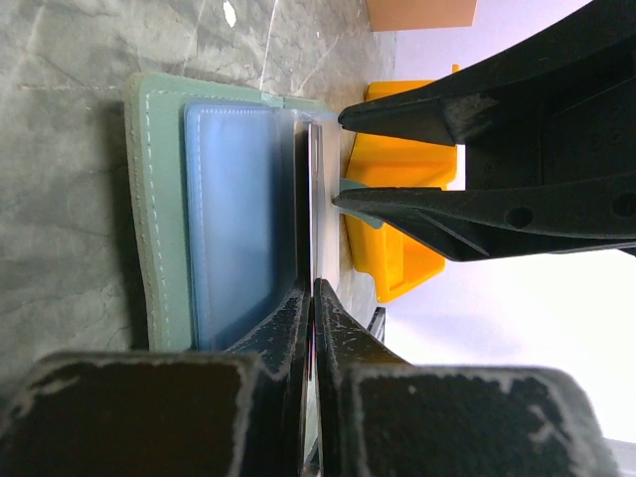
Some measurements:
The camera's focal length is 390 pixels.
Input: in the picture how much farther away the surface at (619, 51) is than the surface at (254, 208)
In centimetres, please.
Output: 2.1
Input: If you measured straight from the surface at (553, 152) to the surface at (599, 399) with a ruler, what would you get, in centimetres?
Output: 59.8
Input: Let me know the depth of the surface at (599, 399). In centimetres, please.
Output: 58.6
